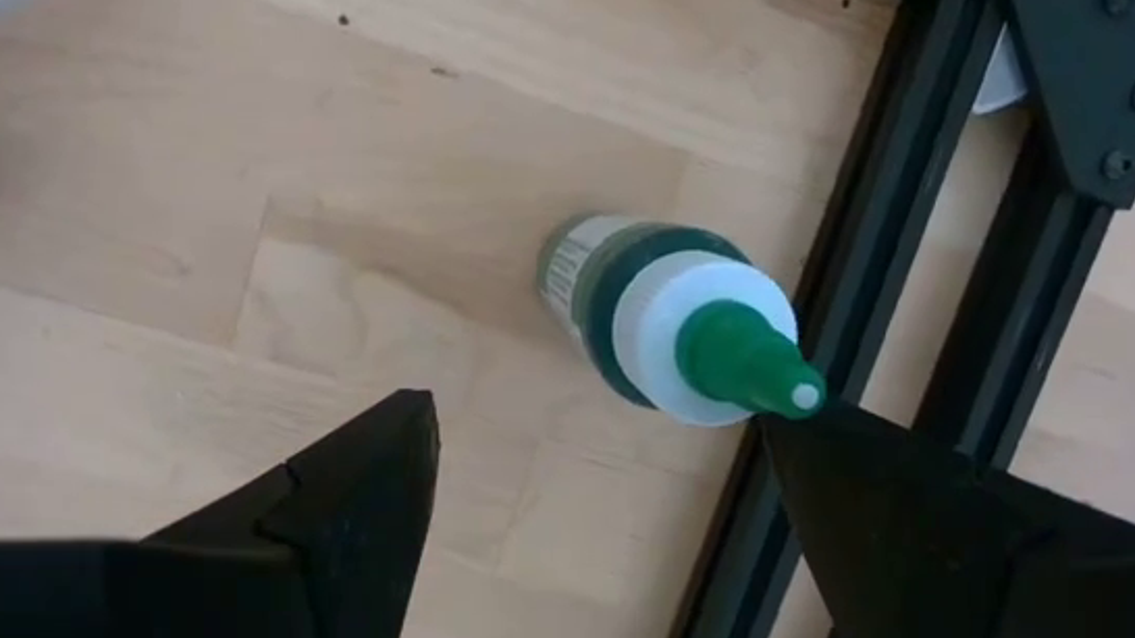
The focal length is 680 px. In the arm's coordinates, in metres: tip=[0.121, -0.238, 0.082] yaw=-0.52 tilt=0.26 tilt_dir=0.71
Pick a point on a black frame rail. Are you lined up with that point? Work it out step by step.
Black frame rail: pixel (849, 308)
Where the gripper would land: (585, 375)
Gap right in the picture ≈ 0.085 m
Gap up in the picture ≈ 0.004 m
Picture right, in the arm's axes = (cos(yaw), sin(yaw)) = (cos(-0.52), sin(-0.52)) = (0.868, -0.497)
Picture up, in the arm's axes = (-sin(yaw), cos(yaw)) = (0.497, 0.868)
Move = gap right × picture right + gap up × picture up = 0.085 × (0.868, -0.497) + 0.004 × (0.497, 0.868) = (0.076, -0.039) m
Goal = tip + move = (0.121, -0.238) + (0.076, -0.039) = (0.197, -0.277) m
Distance to move = √(0.076² + (-0.039)²) = 0.085 m
Lined up (within 0.02 m)? 0.085 ≥ 0.02, so no
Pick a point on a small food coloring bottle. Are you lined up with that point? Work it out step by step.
Small food coloring bottle: pixel (672, 319)
Where the gripper would land: (585, 375)
Gap right in the picture ≈ 0.010 m
Gap up in the picture ≈ 0.014 m
Picture right, in the arm's axes = (cos(yaw), sin(yaw)) = (cos(-0.52), sin(-0.52)) = (0.868, -0.497)
Picture up, in the arm's axes = (-sin(yaw), cos(yaw)) = (0.497, 0.868)
Move = gap right × picture right + gap up × picture up = 0.010 × (0.868, -0.497) + 0.014 × (0.497, 0.868) = (0.016, 0.007) m
Goal = tip + move = (0.121, -0.238) + (0.016, 0.007) = (0.137, -0.231) m
Distance to move = √(0.016² + 0.007²) = 0.017 m
Lined up (within 0.02 m)? 0.017 < 0.02, so yes
